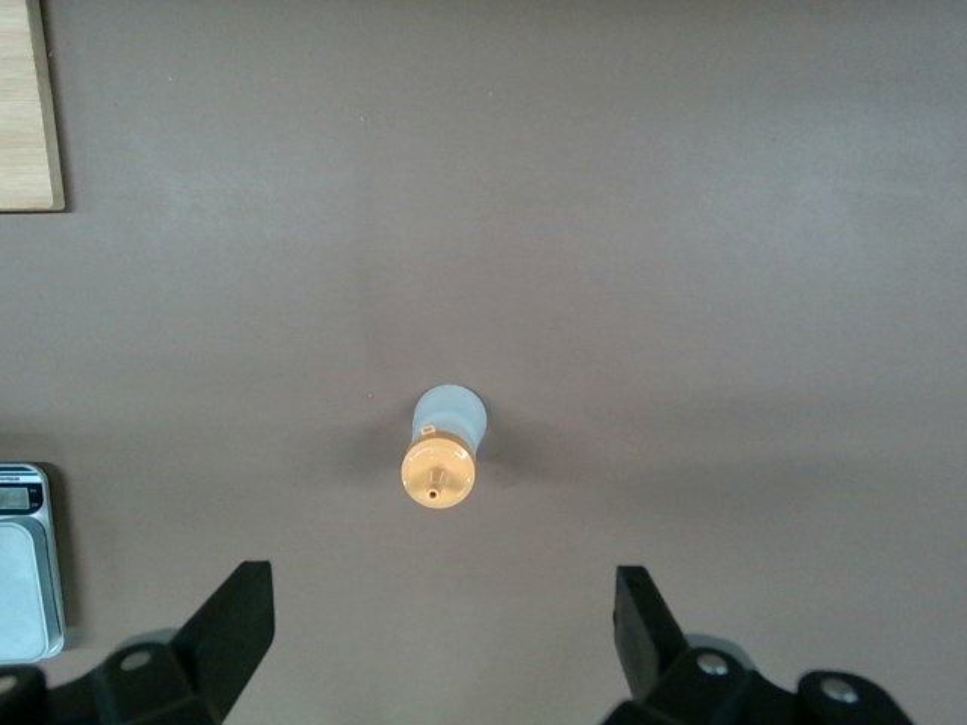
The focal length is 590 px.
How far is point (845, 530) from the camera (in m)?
0.591
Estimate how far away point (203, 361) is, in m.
0.561
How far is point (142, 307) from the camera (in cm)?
55.3
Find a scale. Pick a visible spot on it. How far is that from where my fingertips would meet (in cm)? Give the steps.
Where the fingertips would meet: at (448, 577), depth ≈ 16.4 cm
Scale: at (32, 603), depth ≈ 56.1 cm
Forward = object depth - fingertip depth = 56.1 - 16.4 = 39.7 cm
Right of the fingertips ≈ -42.9 cm
Down from the fingertips ≈ 17.1 cm
Total distance = √(forward² + right² + down²) = √(39.7² + (-42.9)² + 17.1²) = 60.9 cm
